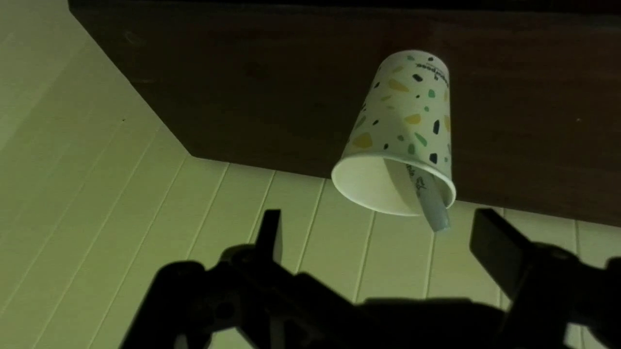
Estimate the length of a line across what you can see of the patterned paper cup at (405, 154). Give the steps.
Physical size ≈ 13.0 cm
Edge pixels: (385, 213), (438, 58)
Size in pixels = sqrt((438 - 385)^2 + (213 - 58)^2) = 164 px
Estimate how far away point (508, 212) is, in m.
0.47
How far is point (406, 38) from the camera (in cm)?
27.3
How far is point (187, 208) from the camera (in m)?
0.57
